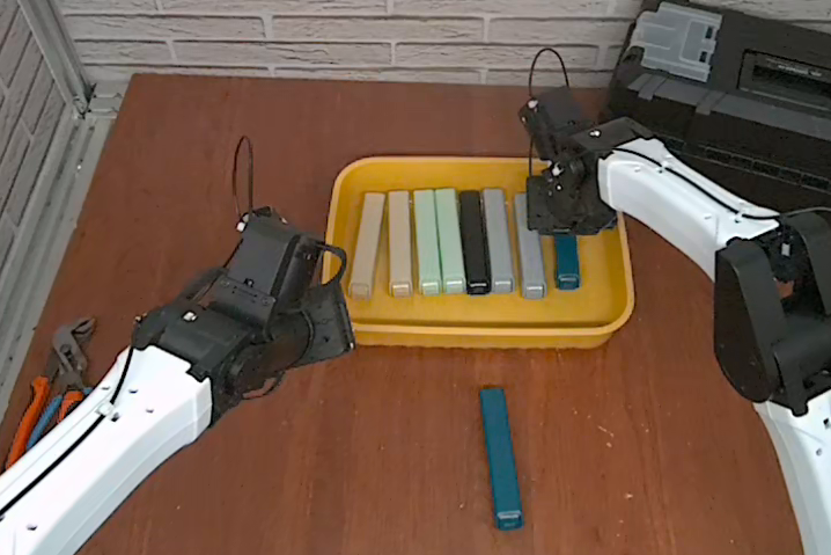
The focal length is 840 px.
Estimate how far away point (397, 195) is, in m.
1.07
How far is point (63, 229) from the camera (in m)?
1.09
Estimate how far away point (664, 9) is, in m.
1.08
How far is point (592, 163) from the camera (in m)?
0.78
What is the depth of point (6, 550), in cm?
43.2
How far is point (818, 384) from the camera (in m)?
0.64
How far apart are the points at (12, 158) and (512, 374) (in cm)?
70.1
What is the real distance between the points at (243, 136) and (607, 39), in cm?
53.5
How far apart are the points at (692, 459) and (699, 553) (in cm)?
9.4
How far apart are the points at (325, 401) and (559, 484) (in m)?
0.27
